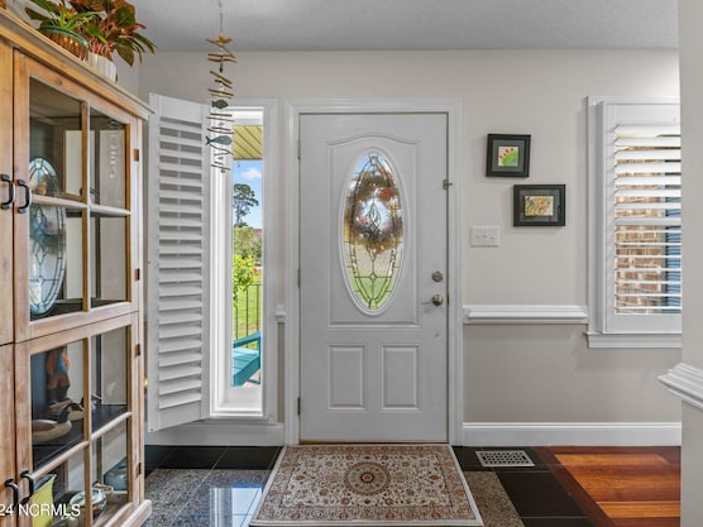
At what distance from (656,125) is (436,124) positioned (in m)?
1.36

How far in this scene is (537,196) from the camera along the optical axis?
9.05 ft

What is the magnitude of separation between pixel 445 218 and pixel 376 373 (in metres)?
1.08

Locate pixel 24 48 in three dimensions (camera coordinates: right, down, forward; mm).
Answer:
(-932, -614, 1323)

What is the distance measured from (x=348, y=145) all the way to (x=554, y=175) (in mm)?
1319

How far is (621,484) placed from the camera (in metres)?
2.32

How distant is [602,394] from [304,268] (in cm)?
206

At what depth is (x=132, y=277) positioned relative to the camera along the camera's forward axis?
75.8 inches

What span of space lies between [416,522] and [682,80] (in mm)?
1966

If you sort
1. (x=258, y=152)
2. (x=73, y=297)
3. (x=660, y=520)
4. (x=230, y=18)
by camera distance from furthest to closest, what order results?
(x=258, y=152)
(x=230, y=18)
(x=660, y=520)
(x=73, y=297)

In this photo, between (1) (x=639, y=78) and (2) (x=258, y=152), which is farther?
(2) (x=258, y=152)

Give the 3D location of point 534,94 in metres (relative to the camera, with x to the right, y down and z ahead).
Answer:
(1.16, -1.07, 2.78)

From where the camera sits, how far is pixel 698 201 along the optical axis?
3.37 ft

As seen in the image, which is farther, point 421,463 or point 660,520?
point 421,463

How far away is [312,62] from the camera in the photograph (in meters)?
2.84

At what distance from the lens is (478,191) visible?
280cm

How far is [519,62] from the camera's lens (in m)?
2.78

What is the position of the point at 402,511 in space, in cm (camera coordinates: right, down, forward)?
(24, 118, 211)

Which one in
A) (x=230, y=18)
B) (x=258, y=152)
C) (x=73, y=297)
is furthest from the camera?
(x=258, y=152)

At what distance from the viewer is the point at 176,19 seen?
2.51 m

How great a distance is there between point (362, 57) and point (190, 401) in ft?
7.73

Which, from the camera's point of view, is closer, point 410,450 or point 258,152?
point 410,450

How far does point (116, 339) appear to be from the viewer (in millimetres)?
1842
